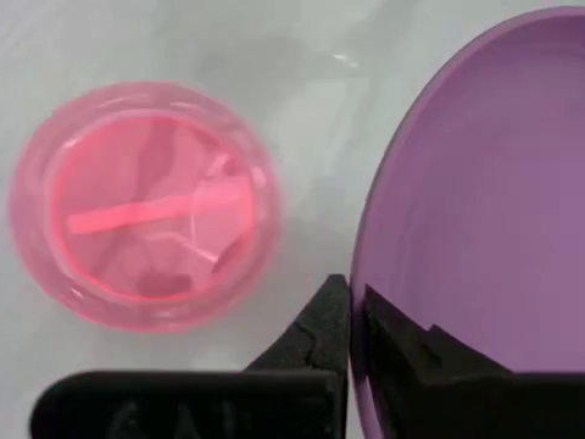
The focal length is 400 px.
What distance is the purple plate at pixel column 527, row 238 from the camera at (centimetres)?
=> 13.8
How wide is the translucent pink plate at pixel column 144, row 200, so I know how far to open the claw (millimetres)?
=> 163
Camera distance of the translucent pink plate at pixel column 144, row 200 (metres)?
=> 0.255
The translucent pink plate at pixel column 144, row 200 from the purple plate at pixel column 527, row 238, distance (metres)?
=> 0.217
